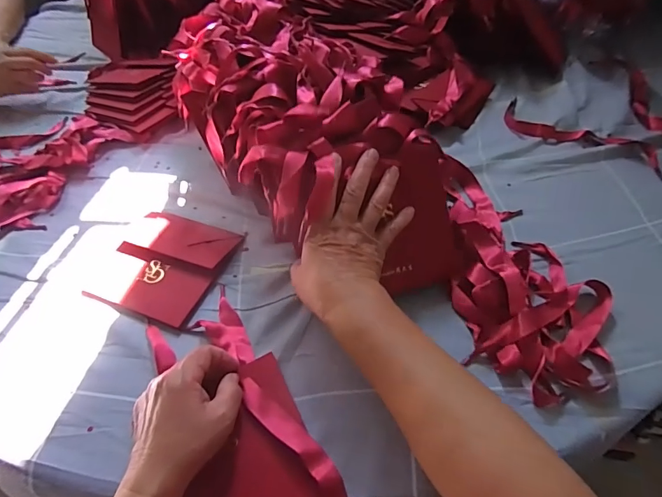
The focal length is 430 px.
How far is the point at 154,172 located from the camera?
62.8 centimetres

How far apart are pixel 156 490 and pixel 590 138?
0.678m

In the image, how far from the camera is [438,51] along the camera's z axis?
0.716 m

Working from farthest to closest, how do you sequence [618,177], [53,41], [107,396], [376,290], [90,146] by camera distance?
[53,41], [90,146], [618,177], [107,396], [376,290]

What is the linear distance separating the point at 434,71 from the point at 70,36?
0.826 m

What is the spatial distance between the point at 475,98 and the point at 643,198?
272 mm

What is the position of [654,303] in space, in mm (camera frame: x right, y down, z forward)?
(339, 58, 454)

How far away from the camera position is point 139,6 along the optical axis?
81.8 centimetres

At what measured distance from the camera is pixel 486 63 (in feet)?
2.494

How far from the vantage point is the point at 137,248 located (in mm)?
518

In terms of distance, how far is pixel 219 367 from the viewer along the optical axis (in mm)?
384

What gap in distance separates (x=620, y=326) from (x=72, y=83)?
95.6 cm

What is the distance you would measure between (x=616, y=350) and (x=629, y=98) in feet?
1.533

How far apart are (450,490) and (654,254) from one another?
15.38 inches

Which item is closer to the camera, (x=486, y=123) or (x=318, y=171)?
(x=318, y=171)

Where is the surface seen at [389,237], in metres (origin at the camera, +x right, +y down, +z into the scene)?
(0.057, -0.011, 0.419)

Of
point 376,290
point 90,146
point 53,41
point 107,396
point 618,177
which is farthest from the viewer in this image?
point 53,41

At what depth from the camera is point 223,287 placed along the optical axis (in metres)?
0.484

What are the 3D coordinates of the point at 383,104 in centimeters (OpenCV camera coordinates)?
(5.6, -15.4, 46.0)

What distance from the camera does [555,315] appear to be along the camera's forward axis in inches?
16.89

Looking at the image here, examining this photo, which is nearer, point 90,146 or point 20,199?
point 20,199

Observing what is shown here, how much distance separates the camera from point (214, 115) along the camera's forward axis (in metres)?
0.499

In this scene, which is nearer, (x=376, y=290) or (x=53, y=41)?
(x=376, y=290)
